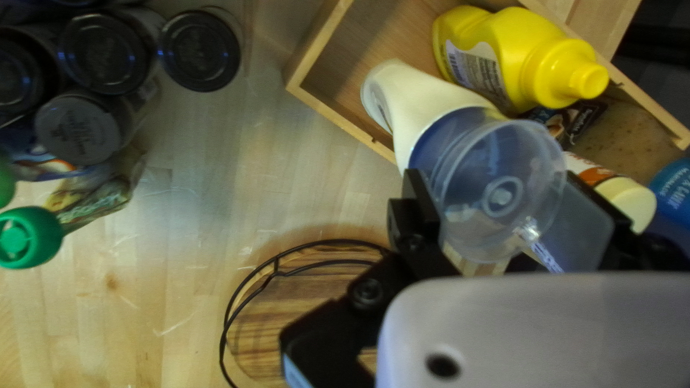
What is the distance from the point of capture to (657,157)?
0.252 m

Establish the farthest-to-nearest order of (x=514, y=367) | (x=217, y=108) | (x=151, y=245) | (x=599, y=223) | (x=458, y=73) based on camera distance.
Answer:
(x=151, y=245) → (x=217, y=108) → (x=458, y=73) → (x=599, y=223) → (x=514, y=367)

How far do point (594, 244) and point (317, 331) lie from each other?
95 mm

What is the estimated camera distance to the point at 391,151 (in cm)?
28.9

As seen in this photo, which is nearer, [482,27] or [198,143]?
[482,27]

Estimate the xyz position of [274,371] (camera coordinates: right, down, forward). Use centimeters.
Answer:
(-7.7, 22.0, 45.6)

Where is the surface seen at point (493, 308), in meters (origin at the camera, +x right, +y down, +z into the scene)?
(0.030, 0.023, 0.073)

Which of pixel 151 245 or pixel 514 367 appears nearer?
pixel 514 367

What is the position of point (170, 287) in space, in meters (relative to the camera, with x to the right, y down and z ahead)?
(-0.179, 0.106, 0.404)

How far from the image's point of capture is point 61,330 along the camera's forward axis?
40.0cm

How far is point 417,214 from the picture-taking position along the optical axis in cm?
13.1

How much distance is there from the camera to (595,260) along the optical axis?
4.88 inches

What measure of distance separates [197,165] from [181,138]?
29 mm

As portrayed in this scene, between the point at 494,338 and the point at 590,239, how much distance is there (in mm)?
81

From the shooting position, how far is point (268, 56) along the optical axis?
0.320 meters

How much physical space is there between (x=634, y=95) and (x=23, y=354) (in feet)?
2.024

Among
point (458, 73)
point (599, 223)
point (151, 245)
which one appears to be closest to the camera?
point (599, 223)

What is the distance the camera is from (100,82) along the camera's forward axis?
208mm

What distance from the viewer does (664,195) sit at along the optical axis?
0.241 meters

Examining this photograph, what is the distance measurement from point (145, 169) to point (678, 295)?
36.2cm

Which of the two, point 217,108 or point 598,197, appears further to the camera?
point 217,108

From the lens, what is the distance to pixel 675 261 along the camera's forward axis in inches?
4.15

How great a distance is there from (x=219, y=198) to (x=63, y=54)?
19.0 cm
